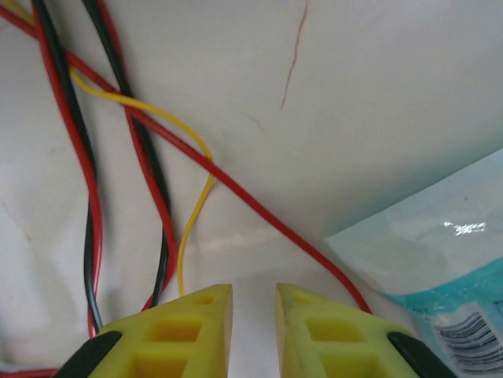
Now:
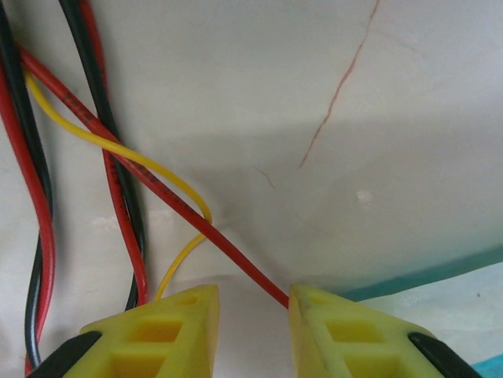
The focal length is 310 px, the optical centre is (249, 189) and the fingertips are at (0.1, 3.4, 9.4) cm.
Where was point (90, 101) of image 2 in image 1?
[115, 82]
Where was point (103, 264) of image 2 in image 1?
[139, 222]
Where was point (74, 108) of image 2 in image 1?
[104, 87]
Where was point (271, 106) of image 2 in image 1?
[248, 59]
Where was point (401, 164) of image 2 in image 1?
[368, 90]
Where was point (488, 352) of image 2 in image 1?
[487, 255]
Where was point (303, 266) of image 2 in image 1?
[302, 199]
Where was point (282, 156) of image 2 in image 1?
[265, 100]
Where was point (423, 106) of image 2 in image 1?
[372, 34]
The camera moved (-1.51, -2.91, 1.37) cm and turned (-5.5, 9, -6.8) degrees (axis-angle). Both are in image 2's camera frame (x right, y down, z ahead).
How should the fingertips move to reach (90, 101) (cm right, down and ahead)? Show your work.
Same point in image 1: (115, 82)
Lens distortion: small
Without the rotation = (115, 82) rotated by (5.5, -9, 6.8) degrees = (63, 16)
Disparity in y = 16 - 101 = -85 px
Pixels from centre = 16 - 189 = -173 px
Depth = (focal length * move down - pixels from centre * move ahead) / disparity = (310 * (-2.91) - (-173) * 1.37) / (-85) = (-902.1 - (-237.01)) / (-85) = -665.09 / (-85) = 7.8 cm
Right of the camera = (x - centre x) * depth / focal length = (90 - 249) * 7.8 / 310 = -4.0 cm
Down from the camera = (y - centre y) * depth / focal length = (101 - 189) * 7.8 / 310 = -2.2 cm
From the fingertips = (right, down, depth) - fingertips = (-4.0, -2.2, 7.8) - (0.1, 3.4, 9.4) = (-4.1, -5.6, -1.6) cm
Between the fingers? no
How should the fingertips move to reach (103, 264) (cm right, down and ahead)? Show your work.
Same point in image 1: (139, 222)
Lens distortion: small
Without the rotation = (139, 222) rotated by (5.5, -9, 6.8) degrees = (79, 176)
Disparity in y = 176 - 264 = -88 px
Pixels from centre = 176 - 189 = -13 px
Depth = (focal length * move down - pixels from centre * move ahead) / disparity = (310 * (-2.91) - (-13) * 1.37) / (-88) = (-902.1 - (-17.81)) / (-88) = -884.29 / (-88) = 10.0 cm
Right of the camera = (x - centre x) * depth / focal length = (103 - 249) * 10.0 / 310 = -4.7 cm
Down from the camera = (y - centre y) * depth / focal length = (264 - 189) * 10.0 / 310 = 2.4 cm
From the fingertips = (right, down, depth) - fingertips = (-4.7, 2.4, 10.0) - (0.1, 3.4, 9.4) = (-4.8, -1.0, 0.6) cm
Between the fingers? maybe
